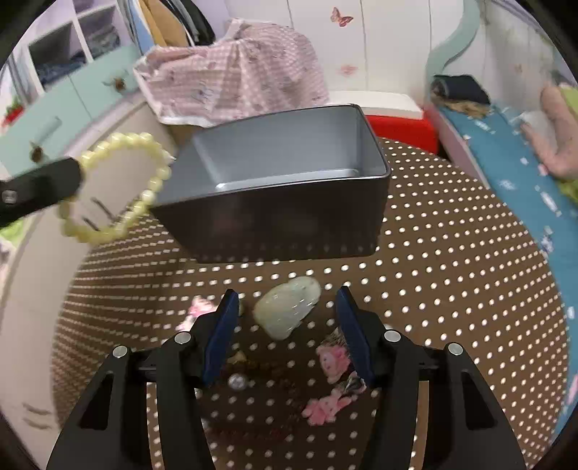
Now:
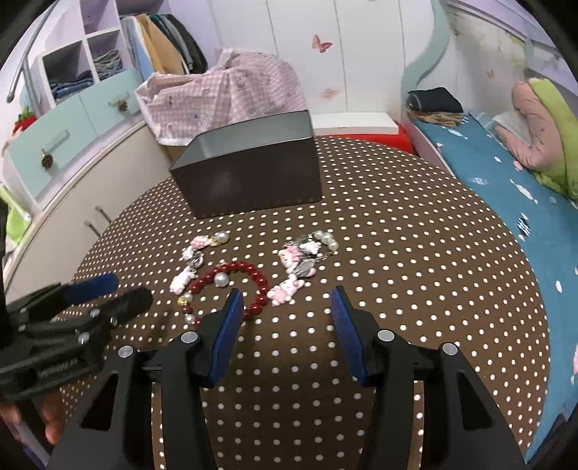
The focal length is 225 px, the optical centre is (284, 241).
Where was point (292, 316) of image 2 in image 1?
[331, 434]
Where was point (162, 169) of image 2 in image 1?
[164, 150]
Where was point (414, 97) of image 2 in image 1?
[440, 82]
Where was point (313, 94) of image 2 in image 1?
[331, 69]
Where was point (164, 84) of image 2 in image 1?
[165, 58]
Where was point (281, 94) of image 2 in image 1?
[298, 68]
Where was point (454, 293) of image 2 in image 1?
[502, 394]
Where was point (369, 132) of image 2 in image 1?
[390, 115]
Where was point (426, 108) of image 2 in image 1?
[453, 95]
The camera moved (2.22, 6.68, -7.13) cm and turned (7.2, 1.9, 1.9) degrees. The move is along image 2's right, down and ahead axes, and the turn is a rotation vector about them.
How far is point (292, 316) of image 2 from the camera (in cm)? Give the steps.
Match in image 1: (331, 434)
Lens distortion: too large to triangulate
Estimated depth ≈ 14.6 cm
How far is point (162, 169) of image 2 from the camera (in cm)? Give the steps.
Match in image 1: (164, 150)
Lens distortion: too large to triangulate
Estimated depth ≈ 89.5 cm
